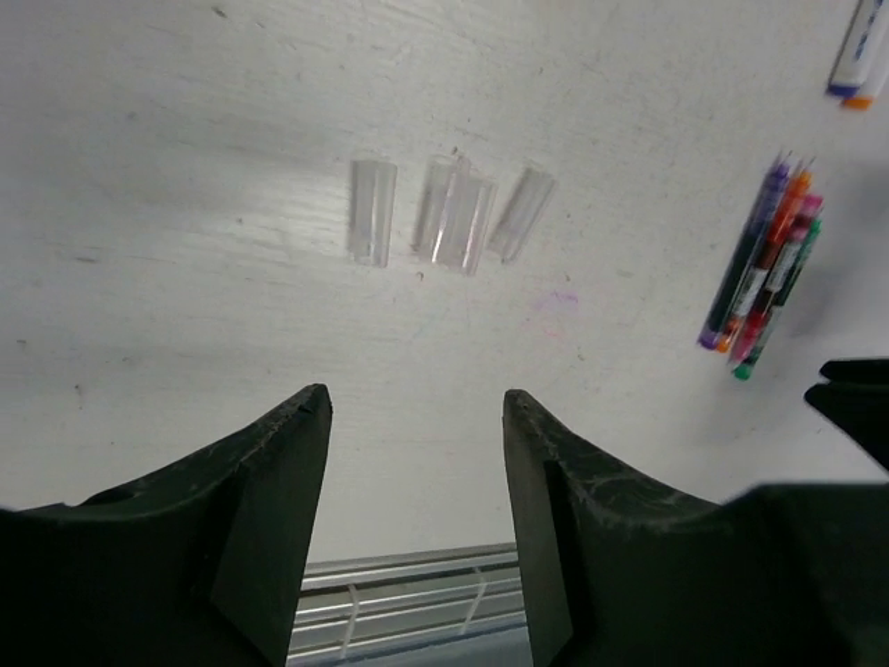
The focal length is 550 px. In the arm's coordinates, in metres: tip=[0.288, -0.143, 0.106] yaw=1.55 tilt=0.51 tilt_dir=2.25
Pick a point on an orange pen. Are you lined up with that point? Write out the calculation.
Orange pen: at (779, 228)
Going straight down, the gripper lands at: (329, 263)
Error right in the image: about 0.255 m
Error up in the image: about -0.018 m (measured in the arm's xy plane; from this camera angle, the point appears above the landing spot)
Image right, in the arm's axes = (cos(yaw), sin(yaw)) = (cos(1.55), sin(1.55)) = (0.021, 1.000)
Image up, in the arm's axes = (-sin(yaw), cos(yaw)) = (-1.000, 0.021)
Move = error right * image right + error up * image up = 0.255 * (0.021, 1.000) + (-0.018) * (-1.000, 0.021) = (0.023, 0.255) m
Target = tip + move = (0.288, -0.143) + (0.023, 0.255) = (0.311, 0.112) m
Distance to move = sqrt(0.023^2 + 0.255^2) = 0.256 m
Lined up (within 0.02 m)? 0.256 >= 0.02, so no
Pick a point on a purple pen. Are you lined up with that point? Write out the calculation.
Purple pen: at (773, 188)
Going straight down, the gripper lands at: (329, 263)
Error right in the image: about 0.245 m
Error up in the image: about 0.005 m
Image right, in the arm's axes = (cos(yaw), sin(yaw)) = (cos(1.55), sin(1.55)) = (0.021, 1.000)
Image up, in the arm's axes = (-sin(yaw), cos(yaw)) = (-1.000, 0.021)
Move = error right * image right + error up * image up = 0.245 * (0.021, 1.000) + 0.005 * (-1.000, 0.021) = (0.000, 0.245) m
Target = tip + move = (0.288, -0.143) + (0.000, 0.245) = (0.288, 0.102) m
Distance to move = sqrt(0.000^2 + 0.245^2) = 0.245 m
Lined up (within 0.02 m)? 0.245 >= 0.02, so no
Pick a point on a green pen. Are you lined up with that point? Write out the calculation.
Green pen: at (745, 368)
Going straight down, the gripper lands at: (329, 263)
Error right in the image: about 0.277 m
Error up in the image: about -0.124 m
Image right, in the arm's axes = (cos(yaw), sin(yaw)) = (cos(1.55), sin(1.55)) = (0.021, 1.000)
Image up, in the arm's axes = (-sin(yaw), cos(yaw)) = (-1.000, 0.021)
Move = error right * image right + error up * image up = 0.277 * (0.021, 1.000) + (-0.124) * (-1.000, 0.021) = (0.130, 0.274) m
Target = tip + move = (0.288, -0.143) + (0.130, 0.274) = (0.418, 0.131) m
Distance to move = sqrt(0.130^2 + 0.274^2) = 0.303 m
Lined up (within 0.02 m)? 0.303 >= 0.02, so no
